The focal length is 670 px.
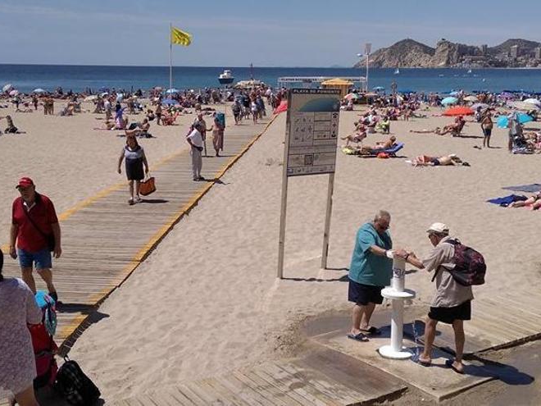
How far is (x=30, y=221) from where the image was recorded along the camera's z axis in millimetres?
6606

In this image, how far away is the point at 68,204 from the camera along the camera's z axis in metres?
12.6

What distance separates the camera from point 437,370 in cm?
551

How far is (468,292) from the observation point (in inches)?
209

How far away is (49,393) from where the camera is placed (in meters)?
5.18

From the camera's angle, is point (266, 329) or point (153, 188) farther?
point (153, 188)

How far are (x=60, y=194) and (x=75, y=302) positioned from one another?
7.03 m

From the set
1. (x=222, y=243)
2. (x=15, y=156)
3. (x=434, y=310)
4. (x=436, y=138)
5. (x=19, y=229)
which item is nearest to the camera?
(x=434, y=310)

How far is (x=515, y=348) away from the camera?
6.13 meters

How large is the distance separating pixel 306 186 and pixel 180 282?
714 centimetres

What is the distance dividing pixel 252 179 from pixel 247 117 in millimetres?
19608

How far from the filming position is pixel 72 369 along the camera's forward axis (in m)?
5.04

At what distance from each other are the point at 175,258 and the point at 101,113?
31.3m

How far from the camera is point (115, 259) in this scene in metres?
8.79

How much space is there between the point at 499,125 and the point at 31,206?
78.3 feet

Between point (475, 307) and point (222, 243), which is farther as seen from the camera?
point (222, 243)

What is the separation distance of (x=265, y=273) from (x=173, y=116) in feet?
81.2

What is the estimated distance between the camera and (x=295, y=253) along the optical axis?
380 inches

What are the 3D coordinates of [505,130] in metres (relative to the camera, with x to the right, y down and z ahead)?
(10.57, -3.28, 29.91)

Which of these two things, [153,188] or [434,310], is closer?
[434,310]

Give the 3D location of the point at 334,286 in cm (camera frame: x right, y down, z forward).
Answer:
(77, 102, 812)

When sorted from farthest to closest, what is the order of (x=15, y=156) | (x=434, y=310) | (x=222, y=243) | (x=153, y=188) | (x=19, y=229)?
(x=15, y=156) > (x=153, y=188) > (x=222, y=243) > (x=19, y=229) > (x=434, y=310)

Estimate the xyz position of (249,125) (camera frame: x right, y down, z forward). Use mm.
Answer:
(-935, -3458, 30095)
